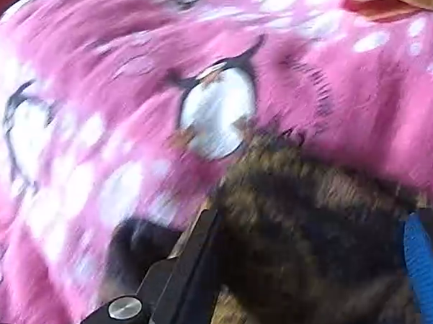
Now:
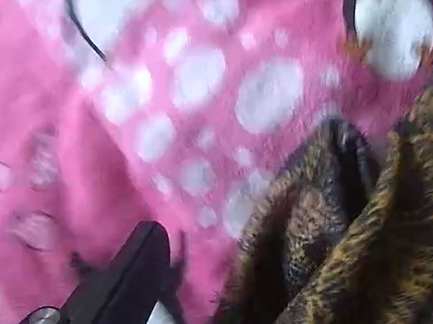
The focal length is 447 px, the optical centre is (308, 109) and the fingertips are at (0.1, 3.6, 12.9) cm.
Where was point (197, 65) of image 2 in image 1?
[79, 181]
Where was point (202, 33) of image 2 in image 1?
[81, 154]
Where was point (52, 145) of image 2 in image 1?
[1, 258]
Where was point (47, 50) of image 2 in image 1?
[1, 187]
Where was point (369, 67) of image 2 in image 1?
[193, 152]
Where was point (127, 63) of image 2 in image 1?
[44, 188]
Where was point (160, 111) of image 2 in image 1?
[60, 222]
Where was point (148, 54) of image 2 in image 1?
[54, 178]
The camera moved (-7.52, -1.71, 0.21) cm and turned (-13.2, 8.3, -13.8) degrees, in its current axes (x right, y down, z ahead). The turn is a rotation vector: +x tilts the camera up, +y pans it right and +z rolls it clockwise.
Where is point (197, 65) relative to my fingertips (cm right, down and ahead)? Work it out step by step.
In image 1: (79, 181)
Lens distortion: too large to triangulate
Depth ≈ 13.8 cm
Right of the camera = (x - centre x) × depth / focal length = (197 - 308) × 13.8 / 447 = -3.4 cm
Down from the camera = (y - centre y) × depth / focal length = (65 - 109) × 13.8 / 447 = -1.4 cm
From the fingertips = (right, down, depth) - fingertips = (-3.4, -1.4, 13.8) - (0.1, 3.6, 12.9) = (-3.5, -5.0, 0.9) cm
If I closed now, would that point be between the fingertips? no
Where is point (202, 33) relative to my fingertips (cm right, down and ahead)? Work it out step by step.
In image 1: (81, 154)
Lens distortion: too large to triangulate
Depth ≈ 14.1 cm
Right of the camera ≈ -3.5 cm
Down from the camera ≈ -2.5 cm
From the fingertips = (right, down, depth) - fingertips = (-3.5, -2.5, 14.1) - (0.1, 3.6, 12.9) = (-3.6, -6.1, 1.2) cm
If I closed now, would that point be between the fingertips? no
